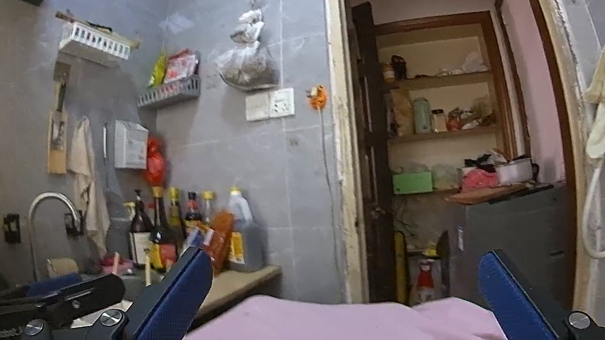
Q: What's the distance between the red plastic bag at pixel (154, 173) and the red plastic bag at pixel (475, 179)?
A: 166.5 centimetres
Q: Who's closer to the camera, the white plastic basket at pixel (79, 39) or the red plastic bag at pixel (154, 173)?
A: the white plastic basket
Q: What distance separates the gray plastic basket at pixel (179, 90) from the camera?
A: 98.4 centimetres
